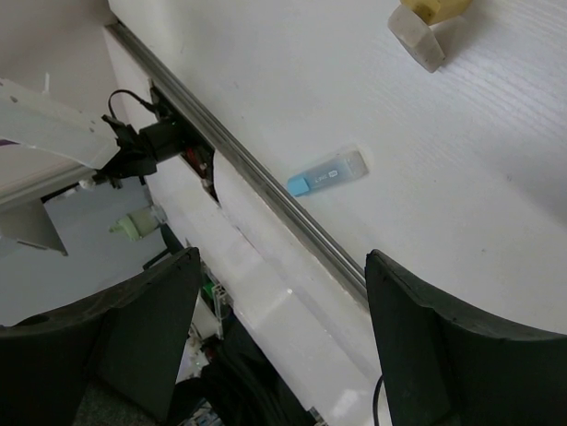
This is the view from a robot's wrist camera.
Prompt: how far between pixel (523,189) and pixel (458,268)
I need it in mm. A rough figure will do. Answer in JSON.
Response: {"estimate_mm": 91}

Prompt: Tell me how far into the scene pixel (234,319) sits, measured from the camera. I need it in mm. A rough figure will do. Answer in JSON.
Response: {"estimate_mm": 1112}

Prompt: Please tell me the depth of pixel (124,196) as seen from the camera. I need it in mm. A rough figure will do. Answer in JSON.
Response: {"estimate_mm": 2615}

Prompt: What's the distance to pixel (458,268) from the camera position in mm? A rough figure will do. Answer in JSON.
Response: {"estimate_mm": 278}

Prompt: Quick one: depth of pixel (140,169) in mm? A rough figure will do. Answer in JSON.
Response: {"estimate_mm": 562}

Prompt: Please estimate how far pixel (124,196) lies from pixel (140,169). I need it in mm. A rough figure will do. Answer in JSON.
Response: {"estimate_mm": 2250}

